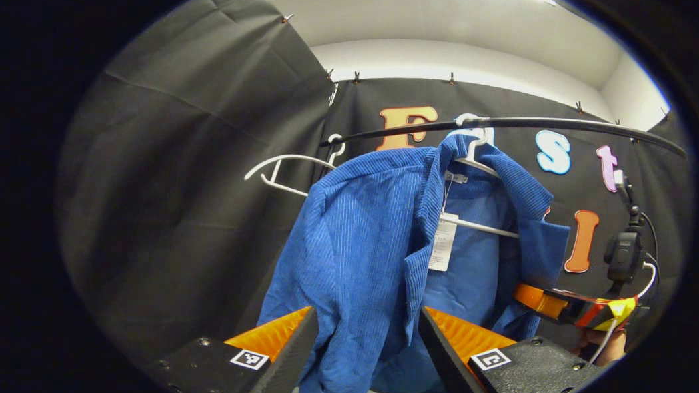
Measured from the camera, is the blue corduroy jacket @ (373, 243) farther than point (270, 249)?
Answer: No
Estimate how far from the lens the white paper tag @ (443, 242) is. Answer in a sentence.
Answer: Seen from the camera, the white paper tag @ (443, 242) lies at a depth of 268 millimetres.
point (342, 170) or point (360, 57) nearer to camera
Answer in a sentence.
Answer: Between point (342, 170) and point (360, 57), the lens is nearest to point (342, 170).
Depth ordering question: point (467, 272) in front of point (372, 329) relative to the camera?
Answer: No
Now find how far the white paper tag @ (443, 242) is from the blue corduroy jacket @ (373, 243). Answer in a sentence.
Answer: A straight line from the blue corduroy jacket @ (373, 243) to the white paper tag @ (443, 242) would be 100 millimetres long.
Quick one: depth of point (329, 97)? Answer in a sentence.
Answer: From the viewpoint of this photo, point (329, 97) is 1070 millimetres away.
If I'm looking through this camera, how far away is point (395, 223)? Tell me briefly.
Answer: Point (395, 223) appears at a camera distance of 258 millimetres.
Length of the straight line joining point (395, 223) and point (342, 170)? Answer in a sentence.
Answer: The segment joining point (395, 223) and point (342, 170) has a length of 109 millimetres.
